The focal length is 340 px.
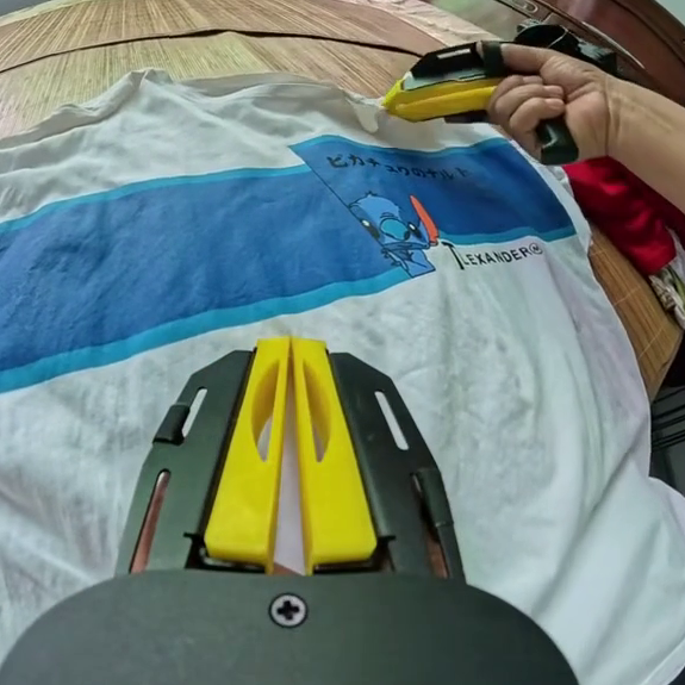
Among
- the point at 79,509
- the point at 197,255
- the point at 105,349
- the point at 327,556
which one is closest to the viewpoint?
the point at 327,556

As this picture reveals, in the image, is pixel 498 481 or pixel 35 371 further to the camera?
pixel 498 481

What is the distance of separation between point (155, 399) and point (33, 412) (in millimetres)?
79

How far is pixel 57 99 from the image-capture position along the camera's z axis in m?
0.266

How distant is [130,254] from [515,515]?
12.81 inches

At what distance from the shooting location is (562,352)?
0.881ft

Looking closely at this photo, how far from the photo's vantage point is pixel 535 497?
0.206 meters

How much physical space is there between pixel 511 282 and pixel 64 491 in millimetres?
365

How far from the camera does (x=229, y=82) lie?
361 mm

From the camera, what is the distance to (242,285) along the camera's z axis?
222mm

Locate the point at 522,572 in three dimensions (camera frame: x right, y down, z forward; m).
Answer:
(0.129, 0.153, 0.181)

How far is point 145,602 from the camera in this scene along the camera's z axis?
0.132 ft

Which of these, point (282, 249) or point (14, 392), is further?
point (282, 249)

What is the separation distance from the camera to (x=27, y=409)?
138mm

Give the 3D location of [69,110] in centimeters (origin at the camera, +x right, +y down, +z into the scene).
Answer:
(-29.4, -26.9, 24.0)

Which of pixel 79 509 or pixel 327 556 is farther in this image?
pixel 79 509

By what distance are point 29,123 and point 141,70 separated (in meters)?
0.162

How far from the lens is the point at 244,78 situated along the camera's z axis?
14.80 inches

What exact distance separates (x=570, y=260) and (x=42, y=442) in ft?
1.640

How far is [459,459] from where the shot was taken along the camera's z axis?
0.656 ft

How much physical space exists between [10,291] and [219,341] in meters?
0.161

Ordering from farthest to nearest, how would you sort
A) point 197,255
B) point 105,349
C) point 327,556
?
point 197,255
point 105,349
point 327,556

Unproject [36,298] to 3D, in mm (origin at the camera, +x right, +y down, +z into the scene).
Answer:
(-203, -31, 163)
